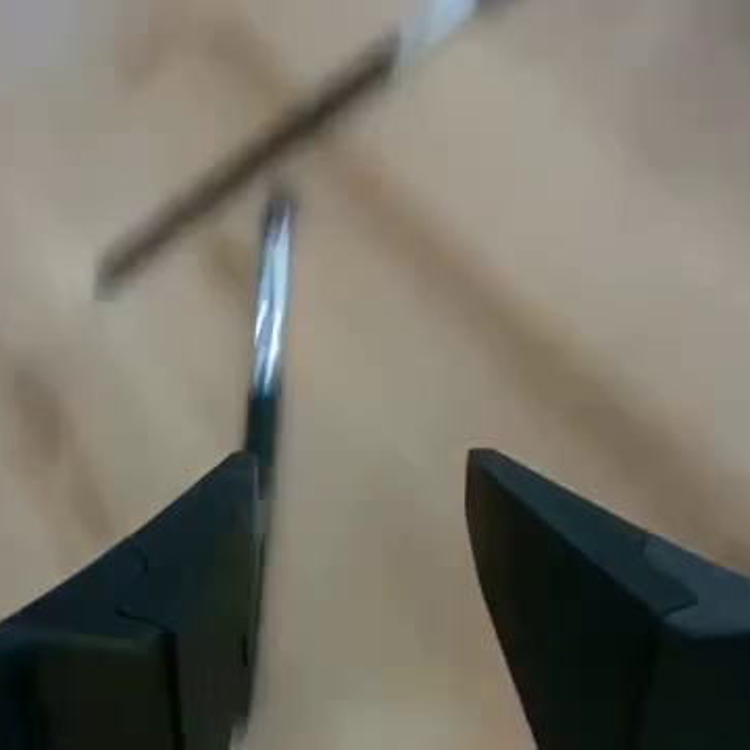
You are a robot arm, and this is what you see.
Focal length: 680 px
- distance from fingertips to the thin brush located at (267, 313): 8 cm.
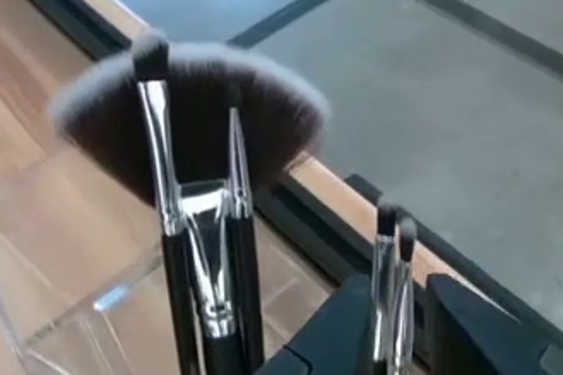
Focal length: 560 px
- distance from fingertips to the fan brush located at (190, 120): 8 cm.
